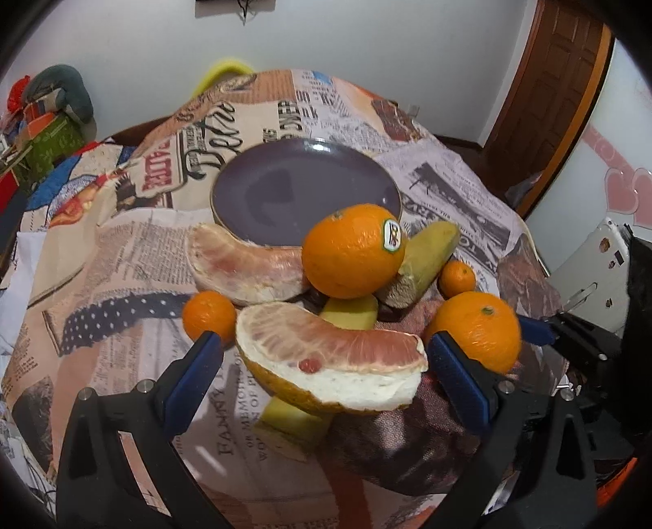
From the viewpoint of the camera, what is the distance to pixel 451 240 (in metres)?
0.20

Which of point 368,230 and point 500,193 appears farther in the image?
point 500,193

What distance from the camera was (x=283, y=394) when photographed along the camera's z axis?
102 millimetres

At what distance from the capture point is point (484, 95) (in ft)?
4.73

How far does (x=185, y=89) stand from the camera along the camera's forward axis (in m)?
0.97

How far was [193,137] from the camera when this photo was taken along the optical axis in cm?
31.5

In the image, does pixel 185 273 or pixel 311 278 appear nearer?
pixel 311 278

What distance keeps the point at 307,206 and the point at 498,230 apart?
270 mm

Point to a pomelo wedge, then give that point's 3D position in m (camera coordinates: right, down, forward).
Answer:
(330, 362), at (0.001, 0.042, 0.100)

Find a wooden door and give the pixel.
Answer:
(558, 81)

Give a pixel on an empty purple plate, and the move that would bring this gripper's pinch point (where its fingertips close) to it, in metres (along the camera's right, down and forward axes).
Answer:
[302, 191], offset (-0.026, -0.110, 0.129)

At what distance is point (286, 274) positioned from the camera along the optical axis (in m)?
0.17

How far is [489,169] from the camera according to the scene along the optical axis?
1733mm

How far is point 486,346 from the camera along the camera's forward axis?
0.371 ft

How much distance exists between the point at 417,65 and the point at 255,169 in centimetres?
168.0

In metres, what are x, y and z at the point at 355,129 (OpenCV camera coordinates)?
(0.051, -0.239, 0.403)

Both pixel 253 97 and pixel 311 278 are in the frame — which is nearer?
pixel 311 278

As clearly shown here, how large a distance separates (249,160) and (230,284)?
0.550 feet

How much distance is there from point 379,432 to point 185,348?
134 millimetres

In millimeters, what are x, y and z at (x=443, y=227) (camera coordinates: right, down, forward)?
(106, -32, 209)
